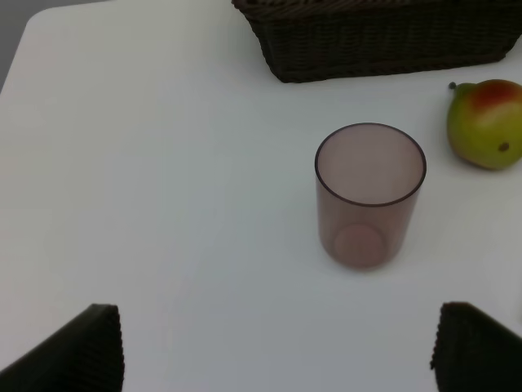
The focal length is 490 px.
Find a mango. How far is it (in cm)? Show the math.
Location: (486, 123)
Edge pixels: (484, 81), (484, 167)
Span in the image = 167 - 81 = 86 px
Physical span ≈ 6.4 cm
Distance = focal length × physical span / span in the image = 490 × 6.4 / 86 = 36.5 cm
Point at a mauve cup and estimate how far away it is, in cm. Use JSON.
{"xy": [369, 196], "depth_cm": 33.9}
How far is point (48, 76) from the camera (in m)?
0.50
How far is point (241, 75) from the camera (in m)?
0.49
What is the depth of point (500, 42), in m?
0.42
